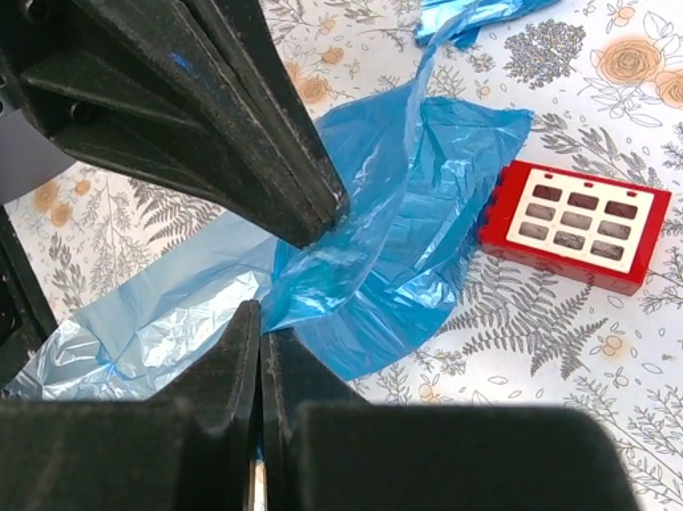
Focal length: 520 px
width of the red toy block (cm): 6.7
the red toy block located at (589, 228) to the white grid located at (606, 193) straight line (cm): 2.7
